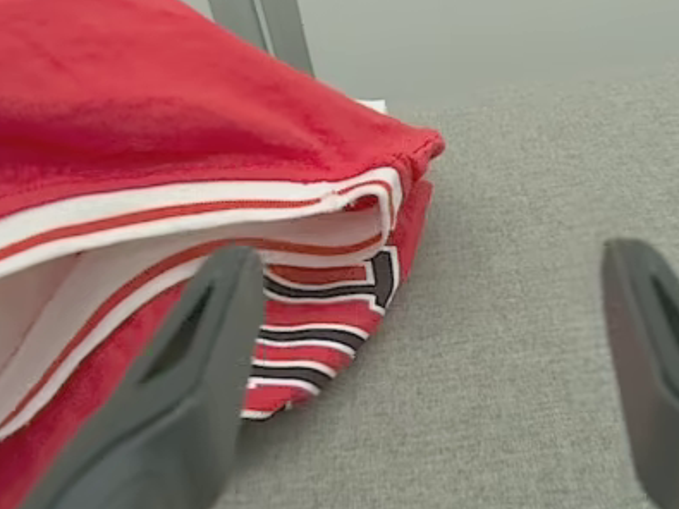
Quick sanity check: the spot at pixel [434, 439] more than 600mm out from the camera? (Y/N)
N

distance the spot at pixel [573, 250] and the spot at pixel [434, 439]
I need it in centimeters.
Approximately 9.9cm

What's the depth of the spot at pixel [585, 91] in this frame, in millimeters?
Approximately 433mm

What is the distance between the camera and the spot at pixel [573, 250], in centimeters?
Approximately 30.9cm

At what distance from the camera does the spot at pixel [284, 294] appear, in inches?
Approximately 10.5in

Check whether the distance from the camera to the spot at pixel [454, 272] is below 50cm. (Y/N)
Y

